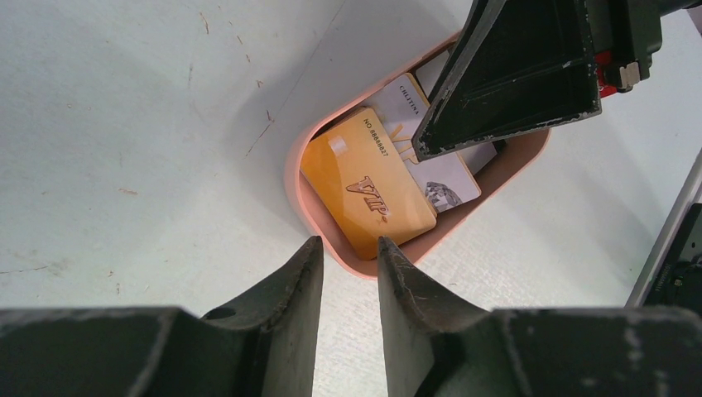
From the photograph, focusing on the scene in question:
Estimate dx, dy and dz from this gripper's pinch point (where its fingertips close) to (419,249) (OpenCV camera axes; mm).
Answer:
(42, 13, 68)

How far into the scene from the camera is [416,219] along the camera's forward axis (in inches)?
8.87

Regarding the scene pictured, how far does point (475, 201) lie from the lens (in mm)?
229

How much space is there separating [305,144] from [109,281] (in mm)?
130

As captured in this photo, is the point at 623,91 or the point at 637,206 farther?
the point at 637,206

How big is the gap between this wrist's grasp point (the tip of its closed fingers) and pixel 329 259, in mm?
92

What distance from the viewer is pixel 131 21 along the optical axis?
0.184m

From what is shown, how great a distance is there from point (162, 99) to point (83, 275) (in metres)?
0.102

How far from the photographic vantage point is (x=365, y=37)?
0.235 metres

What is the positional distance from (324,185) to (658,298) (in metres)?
0.394

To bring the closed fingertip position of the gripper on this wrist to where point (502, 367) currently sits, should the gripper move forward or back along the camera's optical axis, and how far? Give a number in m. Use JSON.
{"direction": "back", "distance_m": 0.117}

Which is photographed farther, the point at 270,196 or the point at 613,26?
the point at 270,196

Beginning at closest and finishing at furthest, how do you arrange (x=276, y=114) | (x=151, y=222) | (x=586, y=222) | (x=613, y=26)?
(x=613, y=26)
(x=151, y=222)
(x=276, y=114)
(x=586, y=222)

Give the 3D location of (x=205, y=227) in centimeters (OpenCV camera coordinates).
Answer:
(-8.6, 1.6, 20.7)

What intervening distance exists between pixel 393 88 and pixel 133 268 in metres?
0.180

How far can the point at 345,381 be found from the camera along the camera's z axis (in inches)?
9.83

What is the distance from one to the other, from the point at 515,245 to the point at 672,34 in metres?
0.287

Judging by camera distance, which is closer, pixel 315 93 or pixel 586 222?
pixel 315 93

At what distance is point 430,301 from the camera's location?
0.257 ft

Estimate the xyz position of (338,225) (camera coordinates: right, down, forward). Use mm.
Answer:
(-9, 16, 224)

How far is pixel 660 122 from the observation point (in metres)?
0.366

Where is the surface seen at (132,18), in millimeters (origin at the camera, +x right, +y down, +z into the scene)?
(-115, -95, 184)

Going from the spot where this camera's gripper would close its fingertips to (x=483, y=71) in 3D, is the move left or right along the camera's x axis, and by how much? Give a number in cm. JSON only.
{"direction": "right", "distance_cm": 5.9}

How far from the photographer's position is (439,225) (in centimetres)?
22.6

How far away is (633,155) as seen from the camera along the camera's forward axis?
1.161ft

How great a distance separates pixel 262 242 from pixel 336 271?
5.4 centimetres

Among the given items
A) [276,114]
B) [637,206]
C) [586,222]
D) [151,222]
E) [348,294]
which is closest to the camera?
[151,222]
